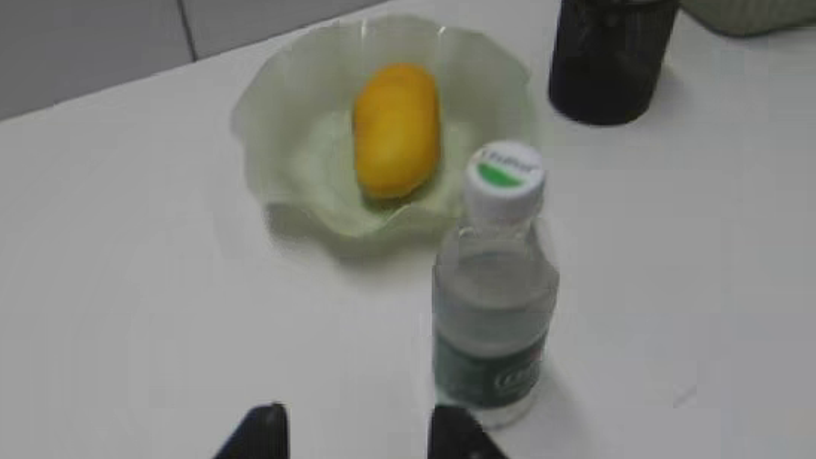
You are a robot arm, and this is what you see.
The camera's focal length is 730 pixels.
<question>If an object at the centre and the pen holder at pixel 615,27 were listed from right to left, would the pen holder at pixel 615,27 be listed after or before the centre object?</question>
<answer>before</answer>
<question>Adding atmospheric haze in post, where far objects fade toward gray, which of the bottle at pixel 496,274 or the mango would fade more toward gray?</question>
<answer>the mango</answer>
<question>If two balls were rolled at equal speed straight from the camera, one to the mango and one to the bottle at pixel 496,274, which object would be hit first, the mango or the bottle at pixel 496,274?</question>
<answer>the bottle</answer>
